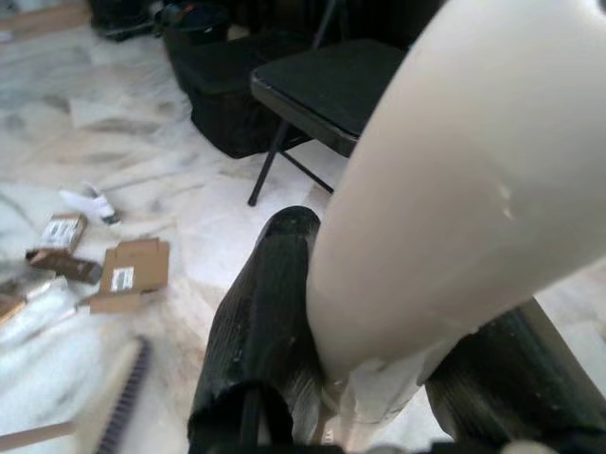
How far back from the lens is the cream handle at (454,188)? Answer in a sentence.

Relative to the camera, the cream handle at (454,188) sits at a depth of 2.2 inches.

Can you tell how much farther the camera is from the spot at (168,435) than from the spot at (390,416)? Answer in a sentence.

Along the optical axis, the spot at (168,435) is offset behind the spot at (390,416) by 23.5 inches.

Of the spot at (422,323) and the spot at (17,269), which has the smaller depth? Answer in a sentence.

Comparing how far the spot at (422,323) and the spot at (17,269) are from the camera, the nearer is the spot at (422,323).

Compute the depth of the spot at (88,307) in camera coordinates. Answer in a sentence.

Along the camera's viewing axis, the spot at (88,307) is 34.2 inches out.

